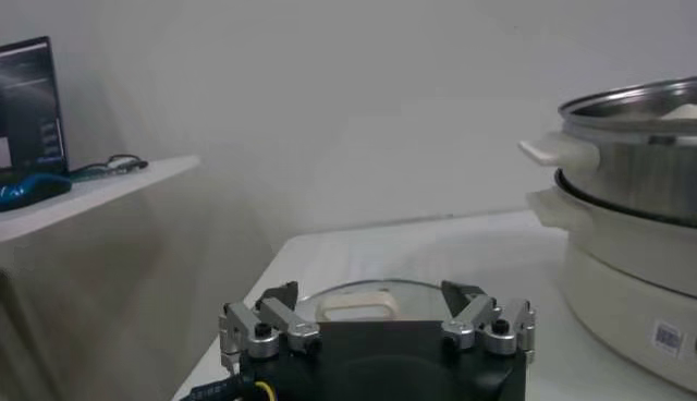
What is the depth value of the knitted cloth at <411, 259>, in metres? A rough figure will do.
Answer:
No knitted cloth visible.
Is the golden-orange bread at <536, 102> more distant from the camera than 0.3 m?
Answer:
No golden-orange bread in this image.
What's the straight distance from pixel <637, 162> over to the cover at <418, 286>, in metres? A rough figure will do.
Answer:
0.30 m.
